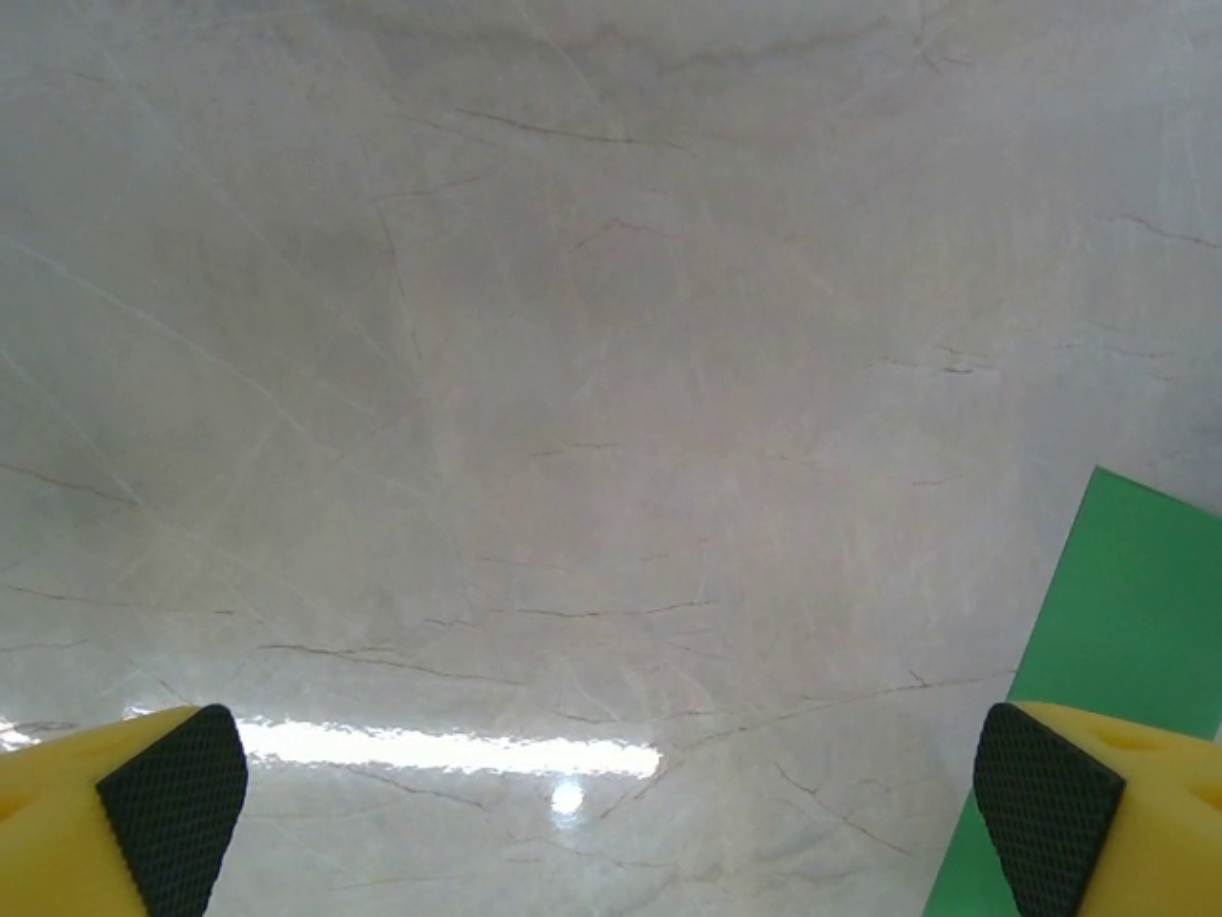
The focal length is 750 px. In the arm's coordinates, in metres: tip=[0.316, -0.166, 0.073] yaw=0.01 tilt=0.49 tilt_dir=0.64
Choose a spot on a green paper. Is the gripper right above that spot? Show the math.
Green paper: at (1127, 639)
Spot straight below the gripper: (488, 599)
Offset right in the image ≈ 0.190 m
Offset up in the image ≈ -0.040 m
Image right, in the arm's axes = (cos(yaw), sin(yaw)) = (cos(0.01), sin(0.01)) = (1.000, 0.010)
Image up, in the arm's axes = (-sin(yaw), cos(yaw)) = (-0.010, 1.000)
Move = offset right × image right + offset up × image up = 0.190 × (1.000, 0.010) + (-0.040) × (-0.010, 1.000) = (0.190, -0.038) m
Goal = tip + move = (0.316, -0.166) + (0.190, -0.038) = (0.506, -0.204) m
Length of the move = √(0.190² + (-0.038)²) = 0.194 m
Lined up (within 0.02 m)? 0.194 ≥ 0.02, so no
